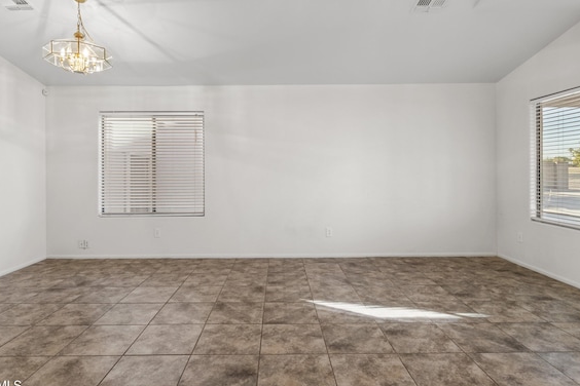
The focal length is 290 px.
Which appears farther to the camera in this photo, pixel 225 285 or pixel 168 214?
pixel 168 214

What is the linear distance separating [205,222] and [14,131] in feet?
9.41

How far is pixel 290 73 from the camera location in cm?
416

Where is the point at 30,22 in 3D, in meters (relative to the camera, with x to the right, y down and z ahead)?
(-2.87, -1.89, 3.01)

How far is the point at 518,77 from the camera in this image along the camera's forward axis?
424 centimetres

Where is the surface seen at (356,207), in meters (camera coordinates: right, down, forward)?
(1.04, 0.23, 4.63)

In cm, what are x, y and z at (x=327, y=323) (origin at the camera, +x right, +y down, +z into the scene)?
(31, 111, 249)

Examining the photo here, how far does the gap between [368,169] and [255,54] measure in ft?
7.88

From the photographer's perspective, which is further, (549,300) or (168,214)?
(168,214)

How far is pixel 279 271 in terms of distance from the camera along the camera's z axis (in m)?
3.91

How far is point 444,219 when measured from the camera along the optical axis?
15.4ft

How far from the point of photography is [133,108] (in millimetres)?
4417

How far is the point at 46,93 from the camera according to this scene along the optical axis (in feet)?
14.0

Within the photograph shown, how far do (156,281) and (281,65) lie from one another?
3.27 m

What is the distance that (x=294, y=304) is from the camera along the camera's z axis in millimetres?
2876

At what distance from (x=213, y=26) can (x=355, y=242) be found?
11.8 feet

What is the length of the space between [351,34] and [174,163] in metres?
3.13

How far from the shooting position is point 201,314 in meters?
2.64

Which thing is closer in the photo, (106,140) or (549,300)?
(549,300)

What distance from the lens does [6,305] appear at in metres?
2.76

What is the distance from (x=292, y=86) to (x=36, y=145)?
13.1 feet
